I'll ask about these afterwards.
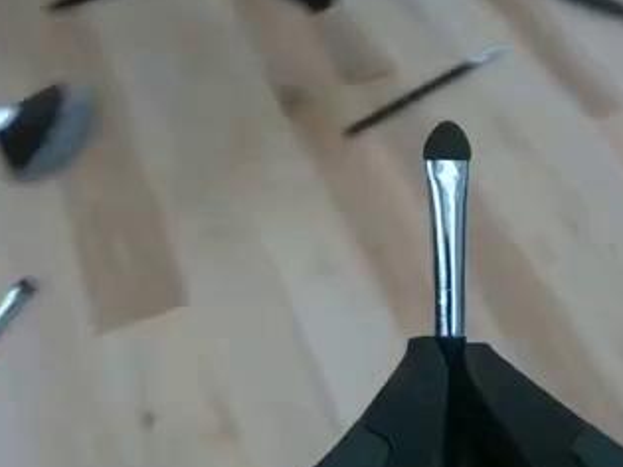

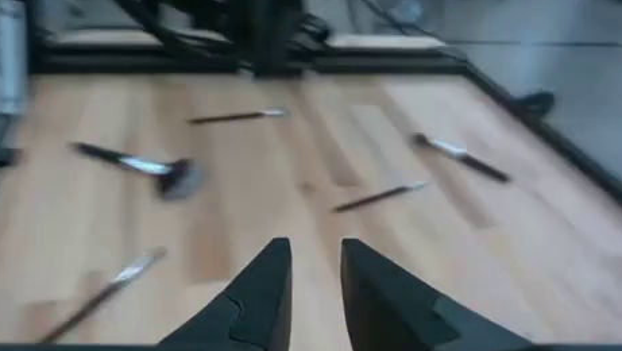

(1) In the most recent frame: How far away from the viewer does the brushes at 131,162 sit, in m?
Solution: 0.482 meters
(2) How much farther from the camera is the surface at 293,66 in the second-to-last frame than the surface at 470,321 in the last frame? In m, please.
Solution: 0.366 meters
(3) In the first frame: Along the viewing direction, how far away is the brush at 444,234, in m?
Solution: 0.107 meters
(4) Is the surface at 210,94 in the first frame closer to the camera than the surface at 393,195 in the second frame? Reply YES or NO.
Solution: YES
